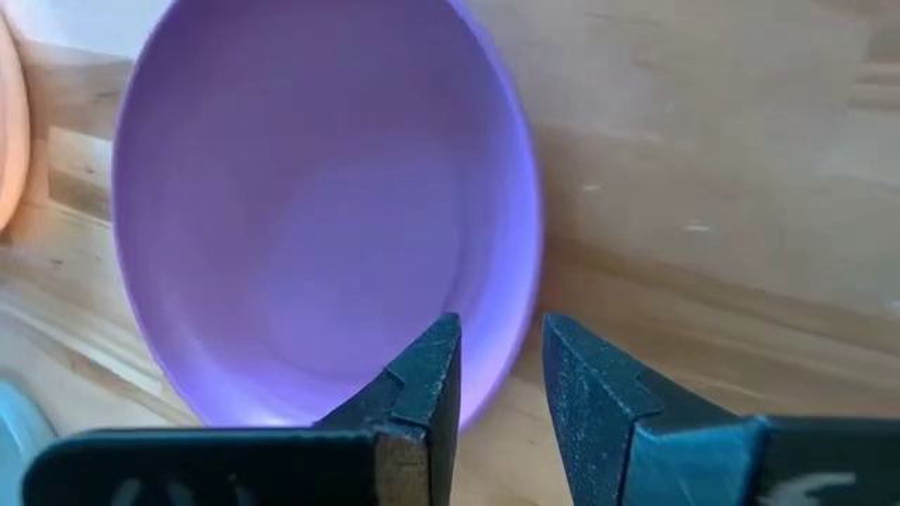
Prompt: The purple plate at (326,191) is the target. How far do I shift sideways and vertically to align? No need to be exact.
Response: You'd go 7cm to the left and 1cm up.

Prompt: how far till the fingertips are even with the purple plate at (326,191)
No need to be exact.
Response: 9cm forward.

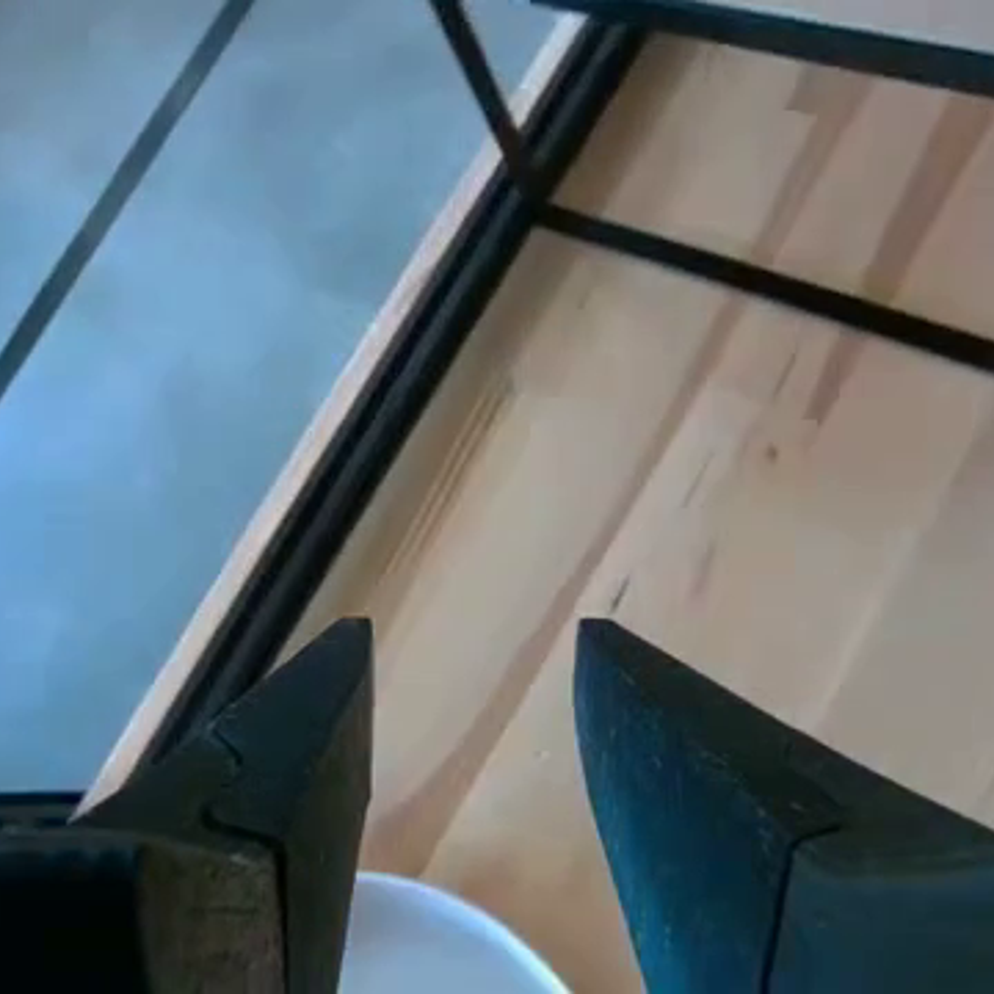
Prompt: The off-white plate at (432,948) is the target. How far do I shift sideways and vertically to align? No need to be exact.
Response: You'd go 0cm to the left and 19cm down.

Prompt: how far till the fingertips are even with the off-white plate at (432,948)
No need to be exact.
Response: 14cm forward.

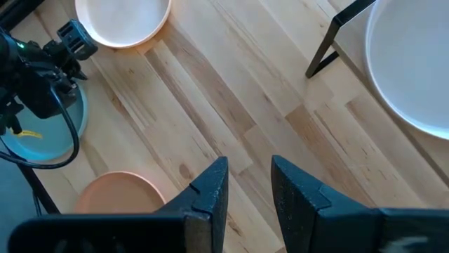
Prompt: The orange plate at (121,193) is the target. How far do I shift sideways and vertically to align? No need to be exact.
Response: You'd go 21cm to the left and 21cm down.

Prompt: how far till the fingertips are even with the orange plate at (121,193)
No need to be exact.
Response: 25cm forward.

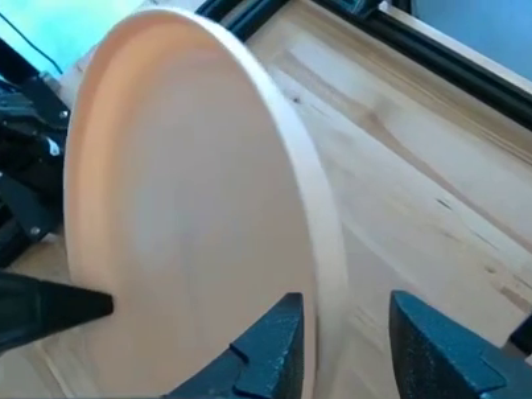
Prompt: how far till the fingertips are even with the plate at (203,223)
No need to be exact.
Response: 9cm forward.

